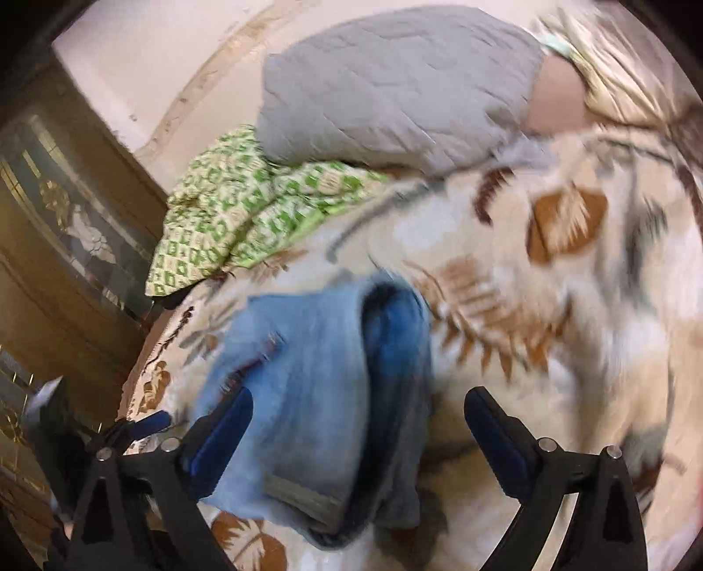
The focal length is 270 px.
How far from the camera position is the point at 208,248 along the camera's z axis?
509mm

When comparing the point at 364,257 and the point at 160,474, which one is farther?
the point at 364,257

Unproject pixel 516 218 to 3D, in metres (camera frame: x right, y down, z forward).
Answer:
(0.182, -0.104, 0.257)

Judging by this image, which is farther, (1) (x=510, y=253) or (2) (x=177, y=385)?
(2) (x=177, y=385)

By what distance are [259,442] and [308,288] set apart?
23.9 centimetres

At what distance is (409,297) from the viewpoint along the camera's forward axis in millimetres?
174

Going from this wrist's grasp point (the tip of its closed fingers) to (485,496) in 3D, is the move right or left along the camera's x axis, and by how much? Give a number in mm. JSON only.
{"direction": "right", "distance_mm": 83}

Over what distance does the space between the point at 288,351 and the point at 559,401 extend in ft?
0.66

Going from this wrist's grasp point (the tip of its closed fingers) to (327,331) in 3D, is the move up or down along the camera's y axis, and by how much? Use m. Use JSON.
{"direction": "up", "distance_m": 0.023}

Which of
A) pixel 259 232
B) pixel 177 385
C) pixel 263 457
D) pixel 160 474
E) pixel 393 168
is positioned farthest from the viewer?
pixel 259 232

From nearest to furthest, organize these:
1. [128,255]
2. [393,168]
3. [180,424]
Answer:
[180,424] → [393,168] → [128,255]

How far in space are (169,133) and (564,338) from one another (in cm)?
139.3

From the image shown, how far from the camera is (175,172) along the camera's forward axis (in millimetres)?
959

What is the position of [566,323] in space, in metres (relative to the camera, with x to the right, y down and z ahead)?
(0.158, 0.010, 0.158)

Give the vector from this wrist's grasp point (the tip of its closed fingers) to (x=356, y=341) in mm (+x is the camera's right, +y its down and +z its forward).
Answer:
(-1, -19, 19)

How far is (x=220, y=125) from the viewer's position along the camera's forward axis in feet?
2.45

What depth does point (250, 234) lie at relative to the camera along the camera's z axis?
1.650 ft

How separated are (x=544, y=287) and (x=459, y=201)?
0.18 m

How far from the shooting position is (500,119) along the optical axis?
0.921 ft

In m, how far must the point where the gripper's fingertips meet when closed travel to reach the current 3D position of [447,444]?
0.10

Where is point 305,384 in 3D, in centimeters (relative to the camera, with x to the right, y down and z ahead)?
(-3.1, 4.6, 16.2)

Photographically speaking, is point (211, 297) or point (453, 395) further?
point (211, 297)

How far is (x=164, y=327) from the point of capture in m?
0.59

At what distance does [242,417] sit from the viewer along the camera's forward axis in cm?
9.5

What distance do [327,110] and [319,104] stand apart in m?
0.03

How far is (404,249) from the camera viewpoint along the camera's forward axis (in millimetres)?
316

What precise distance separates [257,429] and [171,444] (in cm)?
10.9
